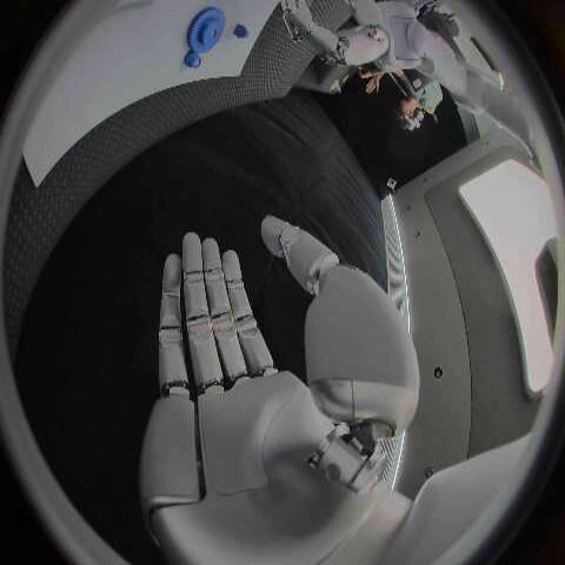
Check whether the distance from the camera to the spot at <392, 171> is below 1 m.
no

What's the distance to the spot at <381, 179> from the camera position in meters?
approximately 2.3 m

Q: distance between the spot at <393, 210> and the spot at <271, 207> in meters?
approximately 2.5 m

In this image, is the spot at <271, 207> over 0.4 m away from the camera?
yes

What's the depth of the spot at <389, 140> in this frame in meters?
approximately 1.8 m

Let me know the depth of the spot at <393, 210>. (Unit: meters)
approximately 2.2 m

